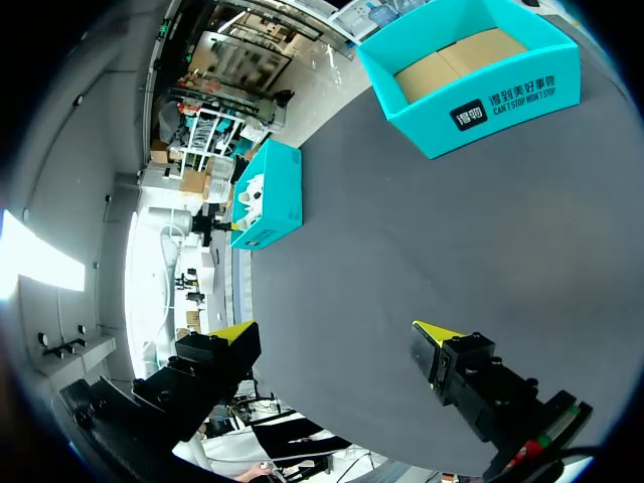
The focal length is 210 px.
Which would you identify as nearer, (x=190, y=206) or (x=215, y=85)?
(x=215, y=85)

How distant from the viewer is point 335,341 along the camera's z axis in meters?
0.491

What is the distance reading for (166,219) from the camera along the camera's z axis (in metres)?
0.552

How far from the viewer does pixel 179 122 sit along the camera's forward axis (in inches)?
86.40

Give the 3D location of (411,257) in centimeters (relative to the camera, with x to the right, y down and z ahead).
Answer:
(13.6, 1.7, 36.7)

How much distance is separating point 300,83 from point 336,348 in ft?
12.451

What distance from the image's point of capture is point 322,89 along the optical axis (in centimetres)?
216.7

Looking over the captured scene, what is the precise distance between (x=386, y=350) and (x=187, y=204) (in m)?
4.933

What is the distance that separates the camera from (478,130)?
0.247 meters

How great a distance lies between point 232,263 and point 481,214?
1398 millimetres

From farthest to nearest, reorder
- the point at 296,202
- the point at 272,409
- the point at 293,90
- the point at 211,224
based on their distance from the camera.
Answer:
1. the point at 293,90
2. the point at 272,409
3. the point at 211,224
4. the point at 296,202

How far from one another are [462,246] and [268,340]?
2.599 feet

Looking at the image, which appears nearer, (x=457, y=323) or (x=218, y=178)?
(x=457, y=323)

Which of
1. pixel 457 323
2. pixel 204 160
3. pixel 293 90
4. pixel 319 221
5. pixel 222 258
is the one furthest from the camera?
pixel 204 160

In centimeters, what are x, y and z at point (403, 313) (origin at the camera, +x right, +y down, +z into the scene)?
(12.4, 12.2, 36.6)

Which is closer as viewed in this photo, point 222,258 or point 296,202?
point 296,202

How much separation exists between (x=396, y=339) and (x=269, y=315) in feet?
1.878

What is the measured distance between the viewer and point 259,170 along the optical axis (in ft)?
2.573

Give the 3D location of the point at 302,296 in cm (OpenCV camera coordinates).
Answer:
(-10.0, 14.5, 61.5)

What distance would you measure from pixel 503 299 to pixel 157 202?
5.341 m

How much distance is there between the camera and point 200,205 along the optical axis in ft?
13.130

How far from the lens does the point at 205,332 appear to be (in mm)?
3609

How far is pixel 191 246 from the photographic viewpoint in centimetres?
348.8
